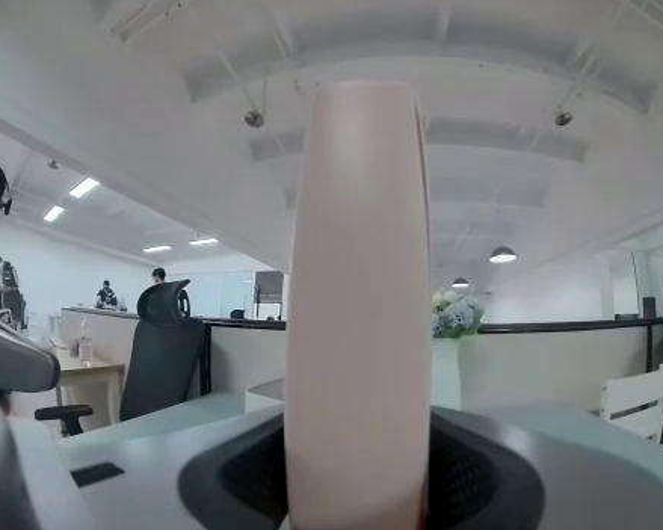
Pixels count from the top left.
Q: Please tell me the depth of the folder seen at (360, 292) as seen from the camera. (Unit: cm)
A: 7.4
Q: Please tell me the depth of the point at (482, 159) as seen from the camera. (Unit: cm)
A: 303.6
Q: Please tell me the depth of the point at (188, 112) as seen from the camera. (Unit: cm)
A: 243.7
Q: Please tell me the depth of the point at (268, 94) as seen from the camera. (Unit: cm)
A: 243.5
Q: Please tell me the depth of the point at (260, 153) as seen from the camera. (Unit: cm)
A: 365.8
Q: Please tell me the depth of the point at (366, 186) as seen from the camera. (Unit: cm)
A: 9.0
